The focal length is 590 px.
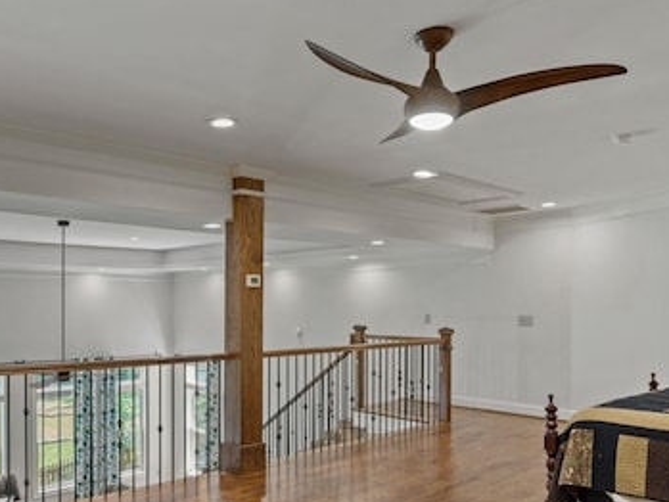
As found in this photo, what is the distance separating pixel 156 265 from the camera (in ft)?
33.8

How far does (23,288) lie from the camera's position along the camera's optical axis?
9.45 metres

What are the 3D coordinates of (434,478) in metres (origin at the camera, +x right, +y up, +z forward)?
(0.78, -1.82, 4.77)

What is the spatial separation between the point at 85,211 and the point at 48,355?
651 centimetres

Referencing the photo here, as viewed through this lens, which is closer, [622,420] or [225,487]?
[622,420]

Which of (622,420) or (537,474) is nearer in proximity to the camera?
(622,420)

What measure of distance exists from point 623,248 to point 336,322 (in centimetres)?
413

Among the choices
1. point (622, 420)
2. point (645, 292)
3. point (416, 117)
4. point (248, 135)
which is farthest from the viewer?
point (645, 292)

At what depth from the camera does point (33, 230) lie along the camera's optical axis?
7.26m

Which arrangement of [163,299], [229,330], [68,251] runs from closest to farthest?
1. [229,330]
2. [68,251]
3. [163,299]

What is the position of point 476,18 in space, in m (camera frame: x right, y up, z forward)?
(0.55, 0.94, 2.65)

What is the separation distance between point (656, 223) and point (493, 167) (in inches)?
99.0

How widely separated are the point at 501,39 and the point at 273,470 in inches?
140

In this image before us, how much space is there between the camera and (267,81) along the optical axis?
3200mm

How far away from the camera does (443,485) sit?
4.58 metres

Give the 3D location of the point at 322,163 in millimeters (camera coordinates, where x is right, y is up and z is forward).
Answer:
(-123, 700, 5001)

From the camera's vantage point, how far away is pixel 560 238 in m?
7.51

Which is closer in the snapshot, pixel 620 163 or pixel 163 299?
pixel 620 163

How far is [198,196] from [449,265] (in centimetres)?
462

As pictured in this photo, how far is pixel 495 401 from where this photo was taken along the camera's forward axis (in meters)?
7.90

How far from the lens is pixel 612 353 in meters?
7.01

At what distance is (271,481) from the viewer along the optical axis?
14.5 ft

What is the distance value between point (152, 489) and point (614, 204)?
222 inches
